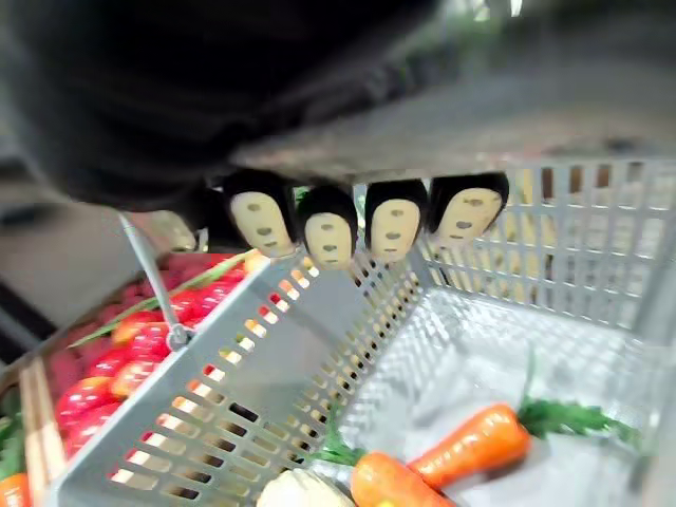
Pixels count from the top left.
**Question:** How much distance separates the camera from the carrot at (470, 449)?
Options: 5.6 centimeters | 11.5 centimeters | 23.8 centimeters
**Answer:** 23.8 centimeters

**Question:** Between the spot at (630, 236) and the spot at (386, 165), what's closest to the camera?
Options: the spot at (630, 236) | the spot at (386, 165)
**Answer:** the spot at (386, 165)

**Question:** Is the spot at (433, 416) at less than 20 centimeters from the camera?
Options: No | Yes
**Answer:** No

**Question:** How far from the camera would you say the spot at (277, 174) is?
Options: 2.4 centimeters | 7.3 centimeters | 4.2 centimeters
**Answer:** 7.3 centimeters

**Question:** Has the spot at (420, 210) got more than 3.5 centimeters of space between it and the camera?
Options: Yes | No
**Answer:** Yes

**Question:** How far away does the spot at (404, 353) sit from the point where this was shot?
Options: 34.1 centimeters | 69.2 centimeters | 140.2 centimeters | 16.8 centimeters
**Answer:** 34.1 centimeters

